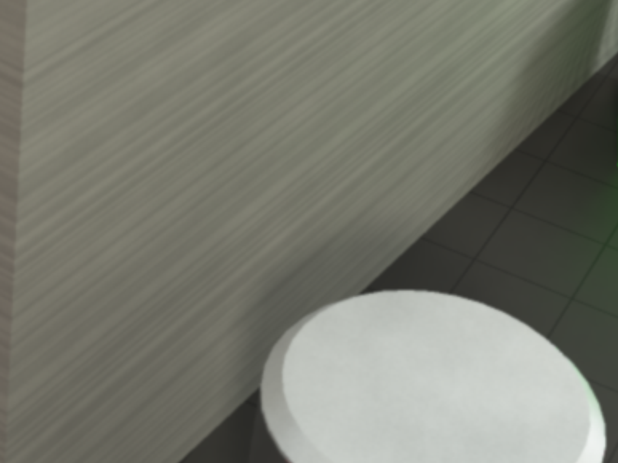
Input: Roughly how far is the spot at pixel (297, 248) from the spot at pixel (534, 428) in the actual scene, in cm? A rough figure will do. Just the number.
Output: 15
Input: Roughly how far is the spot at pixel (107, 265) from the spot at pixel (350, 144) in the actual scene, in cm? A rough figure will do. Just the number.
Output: 12
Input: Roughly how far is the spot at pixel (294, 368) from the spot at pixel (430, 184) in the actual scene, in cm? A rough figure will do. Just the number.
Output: 22
